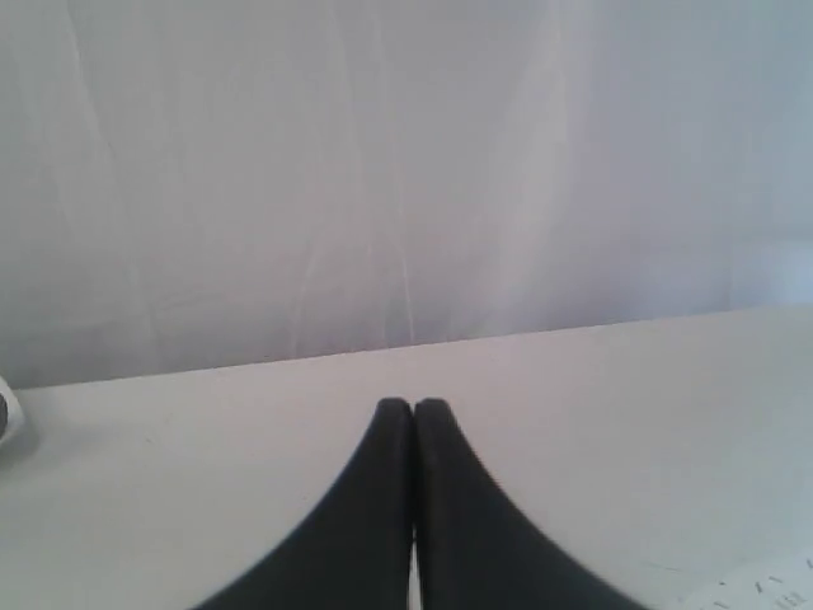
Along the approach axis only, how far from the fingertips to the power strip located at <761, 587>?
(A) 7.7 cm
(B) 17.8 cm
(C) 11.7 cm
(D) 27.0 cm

(B)

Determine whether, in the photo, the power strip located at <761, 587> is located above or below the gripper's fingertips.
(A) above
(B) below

(B)

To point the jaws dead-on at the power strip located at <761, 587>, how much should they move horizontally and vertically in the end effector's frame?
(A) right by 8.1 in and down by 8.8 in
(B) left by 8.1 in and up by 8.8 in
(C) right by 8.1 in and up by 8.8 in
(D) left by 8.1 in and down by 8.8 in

(A)

